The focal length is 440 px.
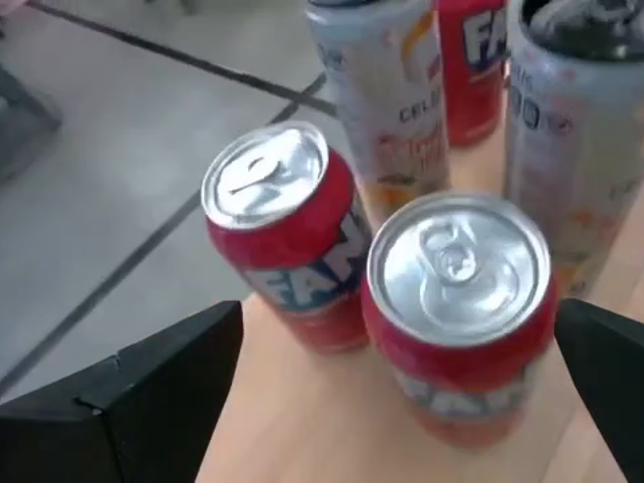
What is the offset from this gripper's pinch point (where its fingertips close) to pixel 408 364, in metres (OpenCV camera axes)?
(0.005, 0.017, 0.020)

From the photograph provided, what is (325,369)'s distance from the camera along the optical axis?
0.819ft

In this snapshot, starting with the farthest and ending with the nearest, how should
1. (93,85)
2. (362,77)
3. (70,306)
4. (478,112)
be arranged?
(93,85) → (70,306) → (478,112) → (362,77)

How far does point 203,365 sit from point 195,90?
2.622 meters

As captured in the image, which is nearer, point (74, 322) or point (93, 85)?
point (74, 322)

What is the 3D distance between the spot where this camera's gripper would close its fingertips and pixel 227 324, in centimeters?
4.3

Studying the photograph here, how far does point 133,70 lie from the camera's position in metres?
2.816

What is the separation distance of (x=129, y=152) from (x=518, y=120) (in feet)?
7.920

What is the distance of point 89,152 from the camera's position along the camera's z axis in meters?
2.405

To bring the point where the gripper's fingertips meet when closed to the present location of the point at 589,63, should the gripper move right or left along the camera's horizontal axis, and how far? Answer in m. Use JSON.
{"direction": "right", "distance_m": 0.056}

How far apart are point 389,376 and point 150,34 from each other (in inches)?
134.14

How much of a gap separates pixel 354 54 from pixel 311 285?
3.88 inches

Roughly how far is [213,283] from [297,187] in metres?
1.535

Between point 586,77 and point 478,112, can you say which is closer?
point 586,77

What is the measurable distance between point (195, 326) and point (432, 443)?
16.7 centimetres

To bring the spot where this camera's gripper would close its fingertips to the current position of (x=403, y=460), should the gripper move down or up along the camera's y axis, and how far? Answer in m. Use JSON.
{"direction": "down", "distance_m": 0.089}

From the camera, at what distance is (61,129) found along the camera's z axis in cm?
262.3

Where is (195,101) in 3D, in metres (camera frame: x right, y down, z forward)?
(-0.673, -0.753, 2.408)

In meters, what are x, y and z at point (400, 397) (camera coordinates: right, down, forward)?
(0.042, 0.083, 0.228)

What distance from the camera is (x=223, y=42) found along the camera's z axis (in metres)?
2.715

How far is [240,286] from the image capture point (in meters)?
1.599

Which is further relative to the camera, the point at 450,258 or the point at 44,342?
the point at 44,342

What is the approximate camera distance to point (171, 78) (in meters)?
2.629

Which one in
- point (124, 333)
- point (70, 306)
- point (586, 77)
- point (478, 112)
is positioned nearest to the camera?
point (586, 77)

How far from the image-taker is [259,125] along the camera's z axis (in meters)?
2.123

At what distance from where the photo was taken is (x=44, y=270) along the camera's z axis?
1.951 meters

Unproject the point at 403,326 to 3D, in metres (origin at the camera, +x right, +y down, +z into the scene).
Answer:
(0.024, 0.025, 0.123)
